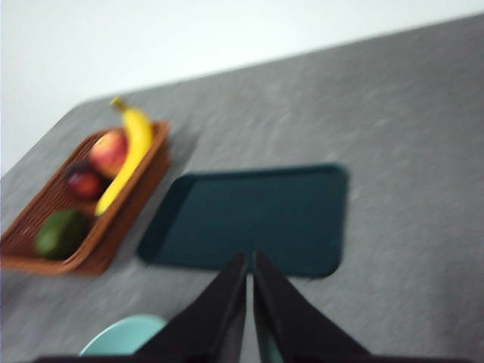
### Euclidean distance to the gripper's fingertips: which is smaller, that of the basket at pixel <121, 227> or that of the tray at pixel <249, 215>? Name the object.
tray

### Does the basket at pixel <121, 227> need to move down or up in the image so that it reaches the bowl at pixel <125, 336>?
down

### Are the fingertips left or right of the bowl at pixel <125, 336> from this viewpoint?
right

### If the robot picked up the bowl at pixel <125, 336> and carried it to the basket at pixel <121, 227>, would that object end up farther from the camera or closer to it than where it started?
farther

